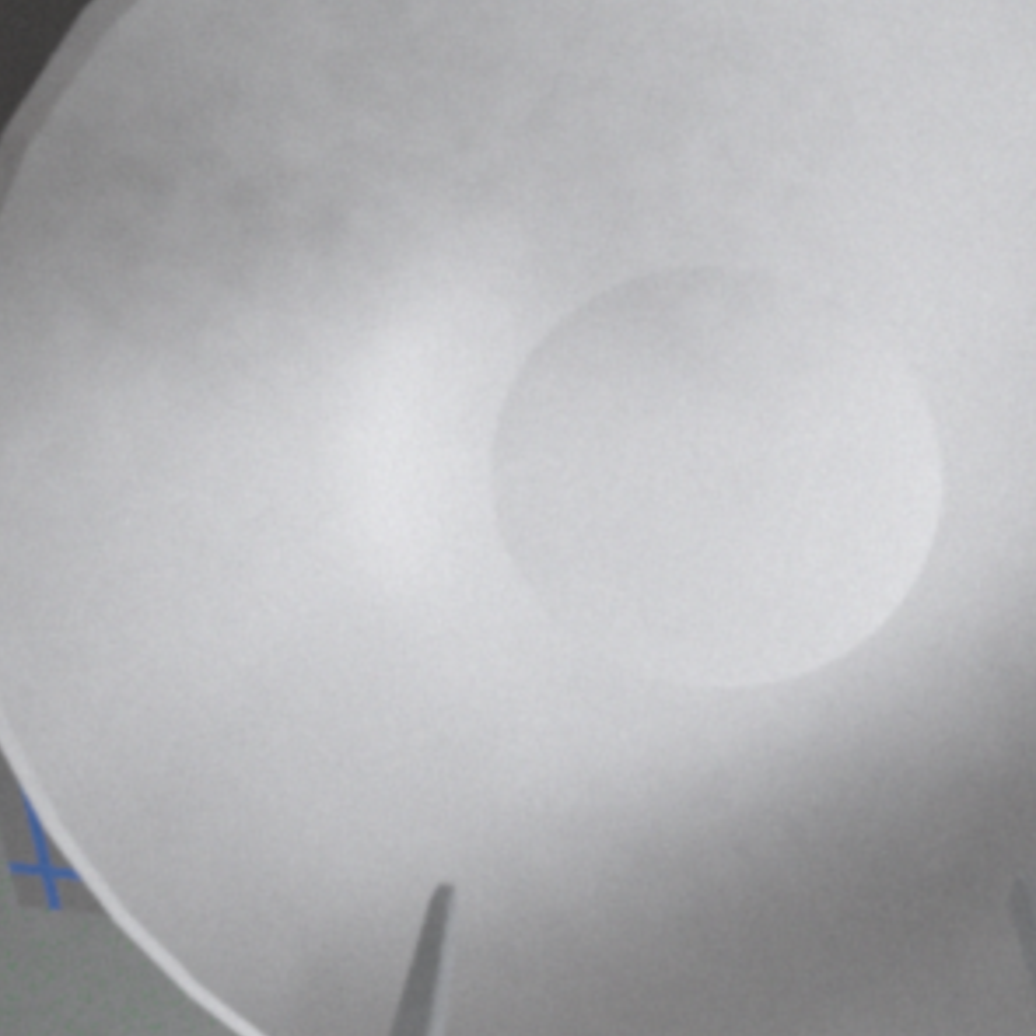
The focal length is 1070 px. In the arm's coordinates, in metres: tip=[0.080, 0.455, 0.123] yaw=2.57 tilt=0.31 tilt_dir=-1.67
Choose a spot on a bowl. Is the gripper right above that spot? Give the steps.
Bowl: pixel (747, 474)
Going straight down, the gripper lands at: (760, 568)
Gap right in the image: about -0.003 m
Gap up in the image: about 0.018 m
Image right, in the arm's axes = (cos(yaw), sin(yaw)) = (cos(2.57), sin(2.57)) = (-0.841, 0.541)
Image up, in the arm's axes = (-sin(yaw), cos(yaw)) = (-0.541, -0.841)
Move = gap right * image right + gap up * image up = -0.003 * (-0.841, 0.541) + 0.018 * (-0.541, -0.841) = (-0.007, -0.017) m
Target = tip + move = (0.080, 0.455) + (-0.007, -0.017) = (0.073, 0.438) m
Length of the move = sqrt((-0.007)^2 + (-0.017)^2) = 0.018 m
Lined up (within 0.02 m)? 0.018 < 0.02, so yes
